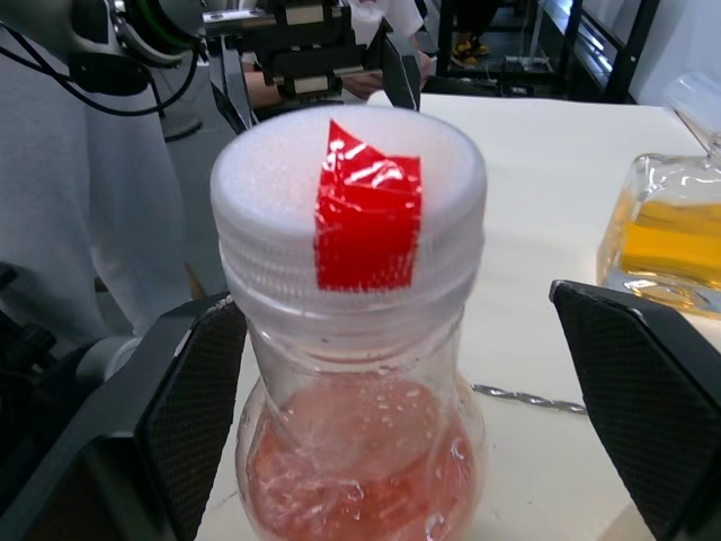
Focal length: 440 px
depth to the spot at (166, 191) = 0.875 meters
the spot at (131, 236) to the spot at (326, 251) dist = 0.931 meters
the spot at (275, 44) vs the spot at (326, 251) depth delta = 0.159 meters
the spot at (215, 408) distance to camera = 0.074 meters
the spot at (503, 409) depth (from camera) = 0.244 meters
